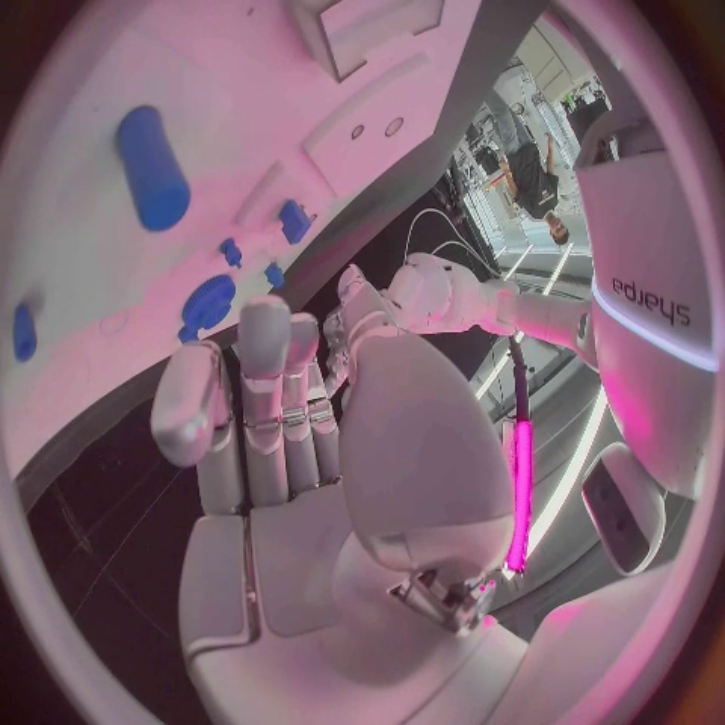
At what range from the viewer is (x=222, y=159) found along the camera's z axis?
7.4cm

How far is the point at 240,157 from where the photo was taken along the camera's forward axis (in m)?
0.08

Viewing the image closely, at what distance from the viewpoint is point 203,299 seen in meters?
0.15

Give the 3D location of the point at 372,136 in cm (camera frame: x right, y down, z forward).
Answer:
(1.5, -15.6, 13.5)

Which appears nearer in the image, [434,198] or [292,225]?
[292,225]

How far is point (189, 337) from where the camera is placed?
0.577 feet

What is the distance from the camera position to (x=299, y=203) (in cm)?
16.0

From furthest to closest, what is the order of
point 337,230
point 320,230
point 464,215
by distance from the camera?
1. point 464,215
2. point 337,230
3. point 320,230

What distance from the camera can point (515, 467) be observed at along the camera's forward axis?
0.45 meters

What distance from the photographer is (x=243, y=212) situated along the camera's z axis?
122 mm

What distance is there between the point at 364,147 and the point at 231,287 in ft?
0.56

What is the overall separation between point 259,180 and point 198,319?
4.90 inches

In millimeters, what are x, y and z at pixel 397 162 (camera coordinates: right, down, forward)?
(59, -224, 229)

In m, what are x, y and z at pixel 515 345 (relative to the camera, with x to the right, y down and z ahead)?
(0.521, -0.044, 0.541)

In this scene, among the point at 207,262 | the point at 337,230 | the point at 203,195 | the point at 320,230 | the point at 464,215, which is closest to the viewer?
the point at 203,195

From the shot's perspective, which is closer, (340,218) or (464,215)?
(340,218)

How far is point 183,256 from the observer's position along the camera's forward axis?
106mm

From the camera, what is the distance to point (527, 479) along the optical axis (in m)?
0.41

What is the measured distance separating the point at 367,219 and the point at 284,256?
0.23 meters

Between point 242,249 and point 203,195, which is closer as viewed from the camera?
point 203,195

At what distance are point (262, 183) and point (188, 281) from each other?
89 mm

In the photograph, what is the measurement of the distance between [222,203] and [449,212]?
74.5cm

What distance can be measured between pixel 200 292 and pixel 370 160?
201mm
